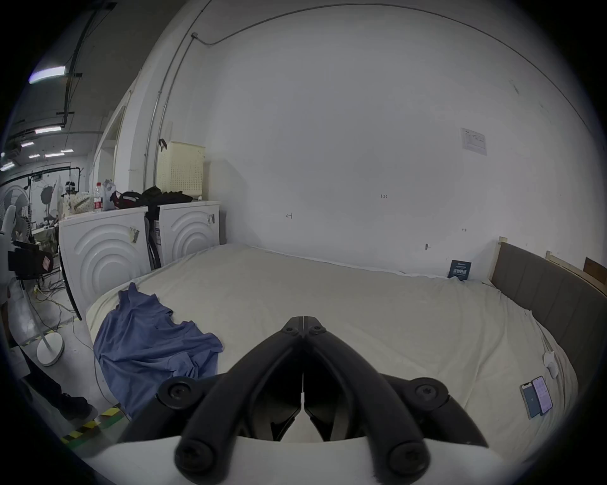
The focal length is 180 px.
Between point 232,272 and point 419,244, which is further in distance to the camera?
point 419,244

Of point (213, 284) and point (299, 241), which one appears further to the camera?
point (299, 241)

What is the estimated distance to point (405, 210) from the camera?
1.02 m

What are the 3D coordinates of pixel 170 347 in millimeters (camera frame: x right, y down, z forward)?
(-338, 266, 323)

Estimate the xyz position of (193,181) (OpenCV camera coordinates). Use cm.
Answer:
(-94.7, -52.9, 130.3)

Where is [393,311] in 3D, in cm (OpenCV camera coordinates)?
(34.0, 26.0, 59.8)

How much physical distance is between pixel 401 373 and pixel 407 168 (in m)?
1.10

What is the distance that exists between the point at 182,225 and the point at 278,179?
76.5cm

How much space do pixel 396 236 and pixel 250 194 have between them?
3.738 ft

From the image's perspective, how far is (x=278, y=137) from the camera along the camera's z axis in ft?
4.00

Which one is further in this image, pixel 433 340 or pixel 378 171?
pixel 378 171

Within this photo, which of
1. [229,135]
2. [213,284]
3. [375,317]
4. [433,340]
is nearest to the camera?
[433,340]

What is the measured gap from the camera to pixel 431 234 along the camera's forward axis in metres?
0.98

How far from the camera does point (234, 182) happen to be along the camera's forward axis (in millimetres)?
1435

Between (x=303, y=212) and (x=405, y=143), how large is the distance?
2.793 ft

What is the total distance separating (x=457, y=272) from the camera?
93.8 centimetres

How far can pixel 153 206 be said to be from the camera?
83.4cm

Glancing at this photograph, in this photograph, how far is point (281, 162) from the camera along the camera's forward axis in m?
1.25

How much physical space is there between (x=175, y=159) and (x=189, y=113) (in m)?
1.09

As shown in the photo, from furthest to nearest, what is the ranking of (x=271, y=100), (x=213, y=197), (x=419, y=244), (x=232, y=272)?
(x=213, y=197) > (x=271, y=100) > (x=419, y=244) > (x=232, y=272)

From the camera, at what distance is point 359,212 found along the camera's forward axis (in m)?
1.13

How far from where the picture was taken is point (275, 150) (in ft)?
4.09

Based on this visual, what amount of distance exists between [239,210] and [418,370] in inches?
61.04
